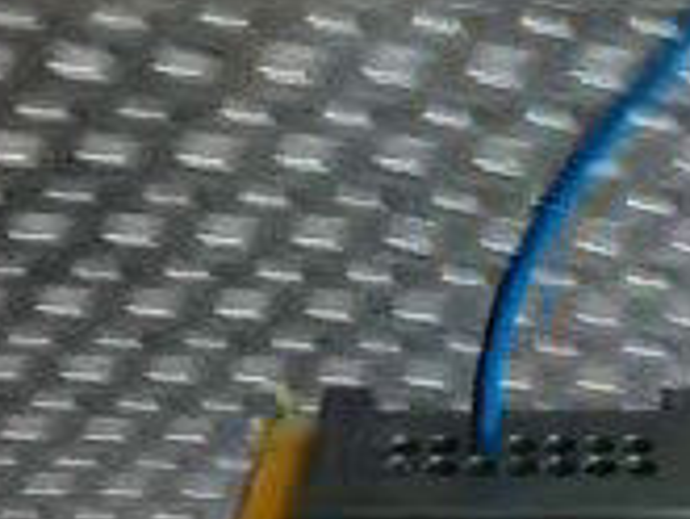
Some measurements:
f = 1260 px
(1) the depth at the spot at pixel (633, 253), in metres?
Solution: Around 0.262 m.
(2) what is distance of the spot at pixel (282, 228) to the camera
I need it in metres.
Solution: Around 0.271 m.
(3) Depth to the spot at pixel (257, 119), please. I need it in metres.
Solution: Around 0.255 m.
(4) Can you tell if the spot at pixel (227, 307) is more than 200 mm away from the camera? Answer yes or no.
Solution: Yes.
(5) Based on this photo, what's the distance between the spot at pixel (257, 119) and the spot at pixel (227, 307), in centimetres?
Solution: Around 5.1 cm.
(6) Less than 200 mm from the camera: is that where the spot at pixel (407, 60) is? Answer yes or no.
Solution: No.
